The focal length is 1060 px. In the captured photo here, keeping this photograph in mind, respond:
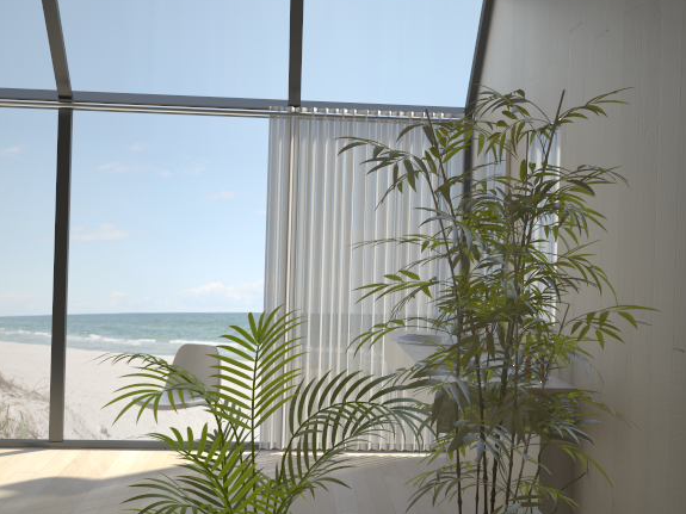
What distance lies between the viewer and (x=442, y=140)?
2607 mm

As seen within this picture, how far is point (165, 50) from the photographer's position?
16590mm

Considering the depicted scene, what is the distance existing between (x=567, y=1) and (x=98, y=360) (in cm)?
1337

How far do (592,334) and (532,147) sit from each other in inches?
52.7

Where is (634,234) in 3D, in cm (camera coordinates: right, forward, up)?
(93, 333, 7)

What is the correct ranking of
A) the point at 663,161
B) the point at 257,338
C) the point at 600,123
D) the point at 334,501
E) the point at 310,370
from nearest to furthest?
the point at 257,338
the point at 663,161
the point at 600,123
the point at 334,501
the point at 310,370

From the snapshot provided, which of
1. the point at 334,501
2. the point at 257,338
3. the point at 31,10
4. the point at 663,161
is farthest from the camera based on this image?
the point at 31,10

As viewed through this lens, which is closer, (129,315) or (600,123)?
(600,123)

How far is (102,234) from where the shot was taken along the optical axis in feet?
54.1

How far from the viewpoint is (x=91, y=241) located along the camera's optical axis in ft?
53.9

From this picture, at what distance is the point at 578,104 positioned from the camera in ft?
13.3

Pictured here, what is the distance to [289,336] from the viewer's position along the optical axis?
21.2ft

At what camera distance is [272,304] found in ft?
21.0

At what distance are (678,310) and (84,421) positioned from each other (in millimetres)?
14626

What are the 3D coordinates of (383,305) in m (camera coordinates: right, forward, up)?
(0.25, 6.42, -0.30)

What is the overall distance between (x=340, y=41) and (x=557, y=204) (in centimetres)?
1433

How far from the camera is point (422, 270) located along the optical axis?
6469mm

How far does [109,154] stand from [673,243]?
1433 cm

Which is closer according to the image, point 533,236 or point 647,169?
point 647,169

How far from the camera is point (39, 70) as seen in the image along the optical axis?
16164 mm

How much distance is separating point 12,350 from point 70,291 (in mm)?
1206

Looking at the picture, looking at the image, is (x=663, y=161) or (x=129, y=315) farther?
(x=129, y=315)

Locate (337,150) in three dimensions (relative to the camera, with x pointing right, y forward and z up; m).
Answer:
(-0.03, 6.44, 0.65)
